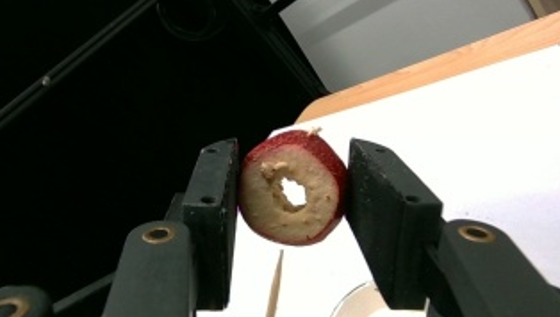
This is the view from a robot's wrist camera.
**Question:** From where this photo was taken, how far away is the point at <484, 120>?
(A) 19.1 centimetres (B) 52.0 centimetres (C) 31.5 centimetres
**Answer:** C

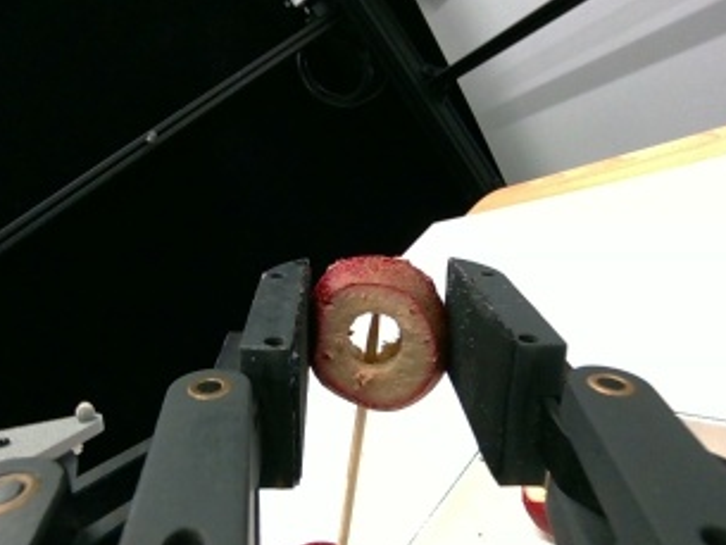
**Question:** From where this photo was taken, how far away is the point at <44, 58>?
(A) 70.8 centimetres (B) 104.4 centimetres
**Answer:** B

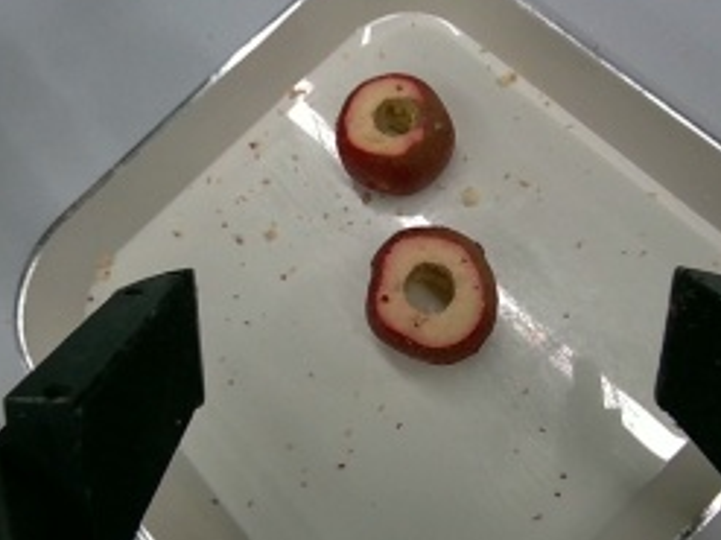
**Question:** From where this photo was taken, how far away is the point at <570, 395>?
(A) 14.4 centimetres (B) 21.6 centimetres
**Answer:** A

